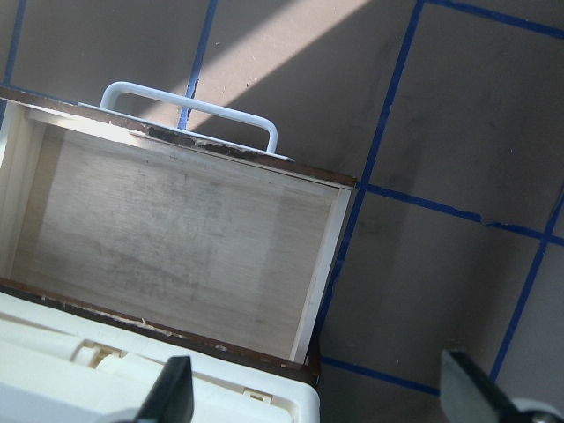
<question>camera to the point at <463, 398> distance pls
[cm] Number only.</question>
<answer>12.8</answer>
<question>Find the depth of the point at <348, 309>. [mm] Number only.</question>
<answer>530</answer>
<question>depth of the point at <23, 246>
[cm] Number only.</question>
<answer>41.3</answer>
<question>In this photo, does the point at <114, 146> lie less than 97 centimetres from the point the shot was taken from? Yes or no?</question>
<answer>Yes.</answer>
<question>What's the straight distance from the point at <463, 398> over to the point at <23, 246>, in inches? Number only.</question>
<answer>16.9</answer>
